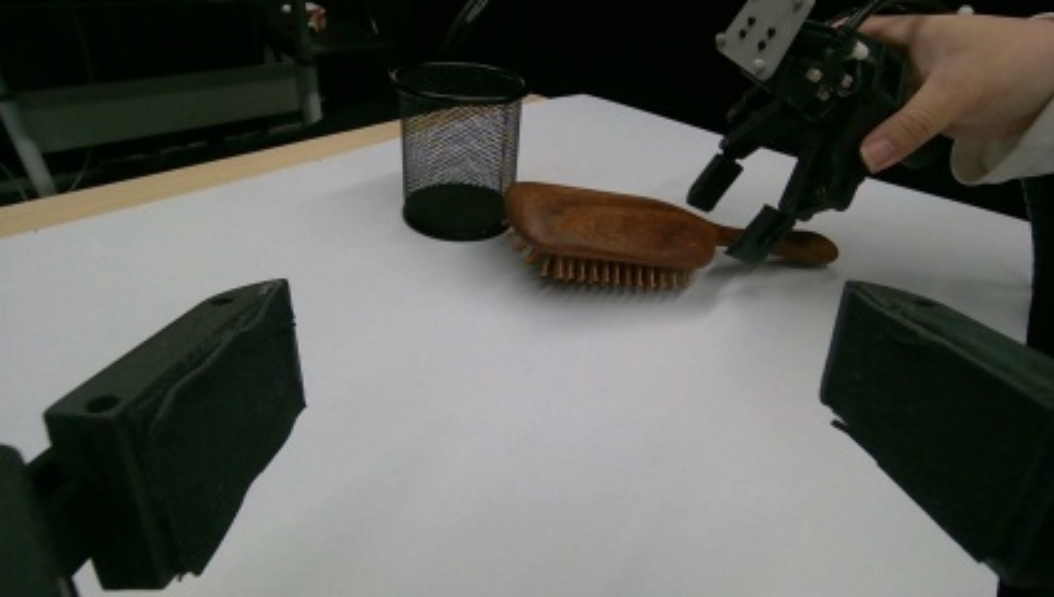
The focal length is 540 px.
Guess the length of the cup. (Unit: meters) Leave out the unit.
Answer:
0.129
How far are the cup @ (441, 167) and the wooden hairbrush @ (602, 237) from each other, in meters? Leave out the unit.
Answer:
0.116
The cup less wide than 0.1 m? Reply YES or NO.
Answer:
YES
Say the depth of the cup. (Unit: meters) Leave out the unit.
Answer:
0.347
